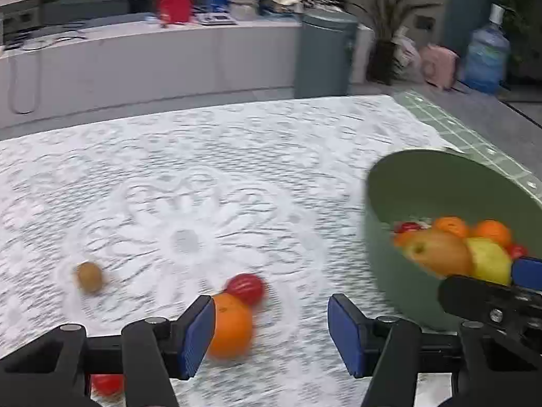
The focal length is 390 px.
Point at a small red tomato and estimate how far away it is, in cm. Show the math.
Pixel: (247, 287)
Edges: (232, 278), (262, 297)
Size in pixels = √((262 - 232)² + (297 - 278)²) = 36 px
Actual size ≈ 2.8 cm
Distance from the camera = focal length · actual size / size in pixels = 390 · 2.8 / 36 = 30.3 cm
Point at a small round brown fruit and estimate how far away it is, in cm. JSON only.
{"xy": [90, 277], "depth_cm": 29.9}
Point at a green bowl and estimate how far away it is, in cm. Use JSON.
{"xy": [412, 183], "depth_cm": 38.9}
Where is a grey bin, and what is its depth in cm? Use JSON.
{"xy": [328, 33], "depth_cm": 144.8}
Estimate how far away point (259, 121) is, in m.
0.578
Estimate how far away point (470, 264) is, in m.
0.264
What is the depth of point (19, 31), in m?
1.334
